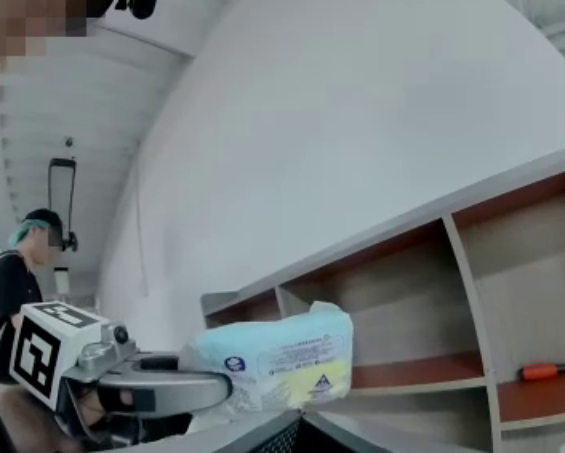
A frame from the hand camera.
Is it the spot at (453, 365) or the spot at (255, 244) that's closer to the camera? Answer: the spot at (453, 365)
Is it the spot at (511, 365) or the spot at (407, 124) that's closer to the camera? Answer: the spot at (511, 365)
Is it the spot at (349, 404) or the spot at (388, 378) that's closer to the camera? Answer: the spot at (388, 378)
